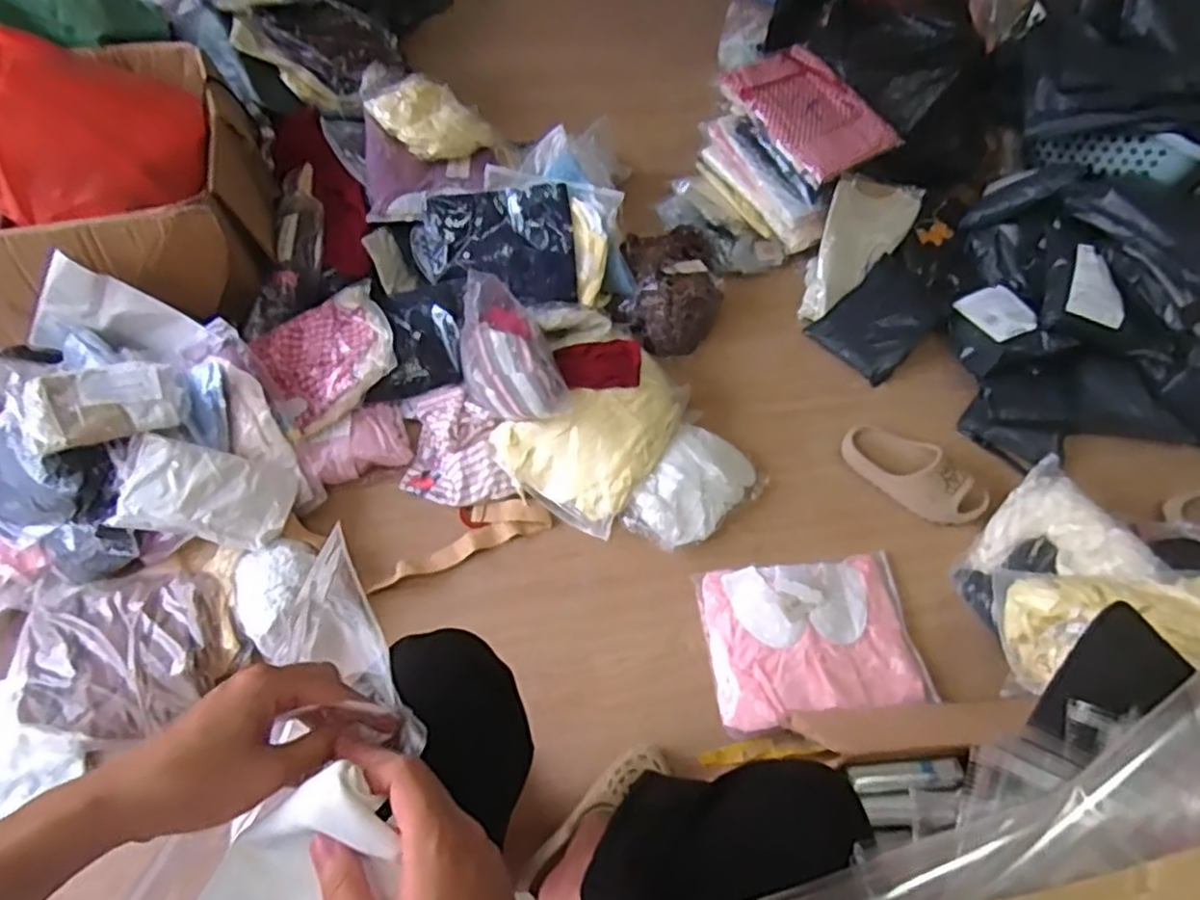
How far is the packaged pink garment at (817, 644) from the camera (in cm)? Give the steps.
Edges: (710, 656), (905, 622)
True span ≈ 30.2 cm
Span in the image = √((905 - 710)² + (656 - 622)²) = 198 px
Focal length ≈ 710 px
Depth = focal length × true span / span in the image = 710 × 30.2 / 198 = 108.3 cm
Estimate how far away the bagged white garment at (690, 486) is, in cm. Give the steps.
Edges: (729, 443), (655, 544)
True span ≈ 20.8 cm
Span in the image = √((729 - 655)² + (544 - 443)²) = 125 px
Depth = focal length × true span / span in the image = 710 × 20.8 / 125 = 118.1 cm
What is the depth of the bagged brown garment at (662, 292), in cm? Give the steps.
Edges: (677, 227), (677, 356)
True span ≈ 25.2 cm
Span in the image = 356 - 227 = 129 px
Depth = focal length × true span / span in the image = 710 × 25.2 / 129 = 138.7 cm
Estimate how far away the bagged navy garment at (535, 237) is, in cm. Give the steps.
Edges: (409, 235), (633, 278)
True span ≈ 41.5 cm
Span in the image = √((633 - 409)² + (278 - 235)²) = 228 px
Depth = focal length × true span / span in the image = 710 × 41.5 / 228 = 129.2 cm
